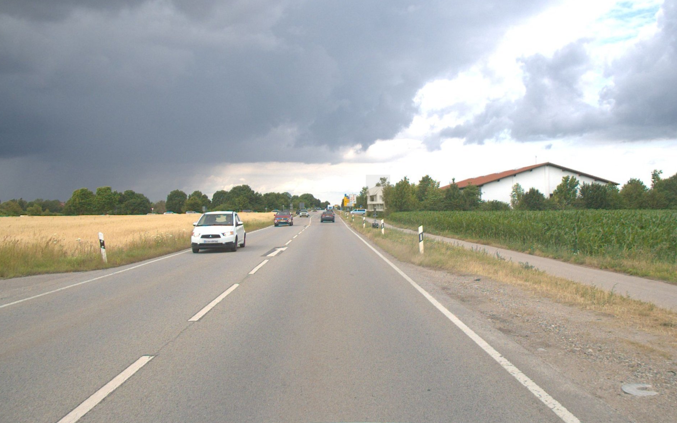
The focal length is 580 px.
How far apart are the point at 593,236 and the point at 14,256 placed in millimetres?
18858

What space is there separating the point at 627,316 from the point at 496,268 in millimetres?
5381

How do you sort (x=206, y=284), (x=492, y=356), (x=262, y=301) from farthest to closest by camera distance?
(x=206, y=284), (x=262, y=301), (x=492, y=356)

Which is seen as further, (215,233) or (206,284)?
(215,233)

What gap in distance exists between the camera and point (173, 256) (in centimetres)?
2042

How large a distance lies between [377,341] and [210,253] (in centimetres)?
1564

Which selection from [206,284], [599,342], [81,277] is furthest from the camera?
[81,277]

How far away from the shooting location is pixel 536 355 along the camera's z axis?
6180 mm

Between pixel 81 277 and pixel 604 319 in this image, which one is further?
pixel 81 277

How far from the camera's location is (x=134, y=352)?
6207 mm

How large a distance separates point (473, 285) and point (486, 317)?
336 centimetres

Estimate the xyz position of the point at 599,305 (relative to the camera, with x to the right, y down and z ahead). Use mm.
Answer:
(4099, 1407, 9111)

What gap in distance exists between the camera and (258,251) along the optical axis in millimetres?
21840

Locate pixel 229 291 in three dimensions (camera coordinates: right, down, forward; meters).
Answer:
(-2.04, 1.42, 10.87)

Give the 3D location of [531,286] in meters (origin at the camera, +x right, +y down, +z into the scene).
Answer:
(3.70, 1.38, 11.11)

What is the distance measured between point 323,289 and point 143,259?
9.86 metres

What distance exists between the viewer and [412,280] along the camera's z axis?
12.8 meters

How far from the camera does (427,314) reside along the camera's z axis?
862 centimetres

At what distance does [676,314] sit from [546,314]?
2.04m

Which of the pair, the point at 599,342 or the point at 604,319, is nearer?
the point at 599,342

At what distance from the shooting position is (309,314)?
8403mm

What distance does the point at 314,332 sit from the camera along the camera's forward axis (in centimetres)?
722

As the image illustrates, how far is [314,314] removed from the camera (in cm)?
840
